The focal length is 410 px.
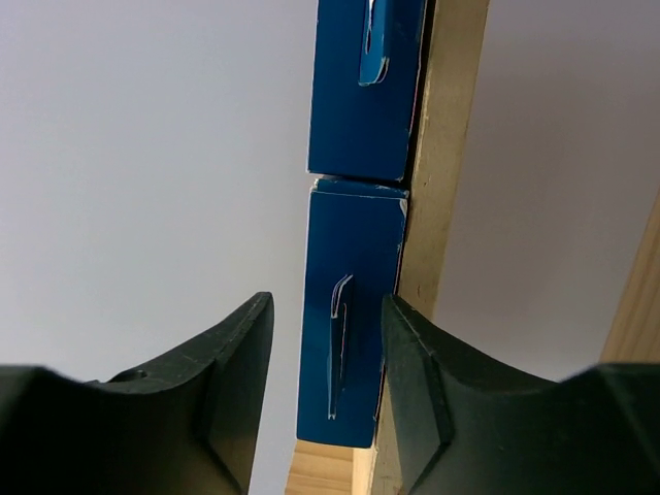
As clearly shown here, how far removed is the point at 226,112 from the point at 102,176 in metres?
0.143

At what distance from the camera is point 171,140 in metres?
0.381

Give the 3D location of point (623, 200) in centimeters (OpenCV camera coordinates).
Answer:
(26.6, -4.1, 36.2)

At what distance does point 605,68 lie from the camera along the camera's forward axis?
0.333 meters

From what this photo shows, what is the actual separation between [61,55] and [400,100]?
376mm

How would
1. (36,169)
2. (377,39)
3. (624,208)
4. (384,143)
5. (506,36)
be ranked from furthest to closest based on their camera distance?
1. (36,169)
2. (624,208)
3. (506,36)
4. (384,143)
5. (377,39)

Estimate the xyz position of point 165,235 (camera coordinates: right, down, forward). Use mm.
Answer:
(-166, -11, 415)

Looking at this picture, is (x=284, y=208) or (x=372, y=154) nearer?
(x=372, y=154)

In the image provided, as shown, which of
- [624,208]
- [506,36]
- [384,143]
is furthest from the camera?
[624,208]

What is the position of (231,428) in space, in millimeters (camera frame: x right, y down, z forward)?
(-22, 42, 92)

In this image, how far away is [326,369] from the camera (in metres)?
0.163

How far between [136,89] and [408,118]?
0.327m

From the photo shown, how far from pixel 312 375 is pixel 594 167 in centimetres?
33.5

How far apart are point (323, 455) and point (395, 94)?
0.310 m

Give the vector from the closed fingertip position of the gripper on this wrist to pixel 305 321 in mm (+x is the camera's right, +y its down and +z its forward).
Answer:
(-6, 10, 8)

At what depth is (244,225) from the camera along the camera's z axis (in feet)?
1.328

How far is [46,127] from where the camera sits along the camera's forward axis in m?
0.386

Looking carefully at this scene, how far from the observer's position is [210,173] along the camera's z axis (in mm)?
389

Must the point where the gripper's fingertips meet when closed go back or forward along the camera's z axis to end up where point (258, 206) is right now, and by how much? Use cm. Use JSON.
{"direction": "forward", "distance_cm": 24.8}

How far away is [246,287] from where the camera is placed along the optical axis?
1.409 feet

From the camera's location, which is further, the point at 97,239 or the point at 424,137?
the point at 97,239

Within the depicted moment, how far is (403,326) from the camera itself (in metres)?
0.108

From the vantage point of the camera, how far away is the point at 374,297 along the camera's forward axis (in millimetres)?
149

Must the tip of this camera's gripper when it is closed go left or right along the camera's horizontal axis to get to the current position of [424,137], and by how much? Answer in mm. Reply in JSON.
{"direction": "right", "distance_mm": 34}

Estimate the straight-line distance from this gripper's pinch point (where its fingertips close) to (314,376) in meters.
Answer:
0.038

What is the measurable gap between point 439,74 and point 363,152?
3.3cm

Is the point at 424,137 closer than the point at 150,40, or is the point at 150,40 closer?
the point at 424,137
